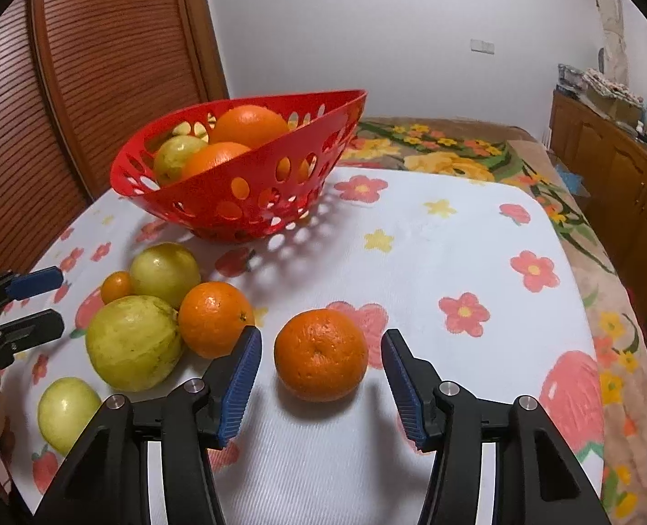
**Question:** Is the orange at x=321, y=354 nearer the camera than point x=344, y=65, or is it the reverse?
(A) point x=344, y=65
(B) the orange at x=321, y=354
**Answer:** B

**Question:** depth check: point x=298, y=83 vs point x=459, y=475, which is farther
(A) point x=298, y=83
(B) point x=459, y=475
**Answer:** A

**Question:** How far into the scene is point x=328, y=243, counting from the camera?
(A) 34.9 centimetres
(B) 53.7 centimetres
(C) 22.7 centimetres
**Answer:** C

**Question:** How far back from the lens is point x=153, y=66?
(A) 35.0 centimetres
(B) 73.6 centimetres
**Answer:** B

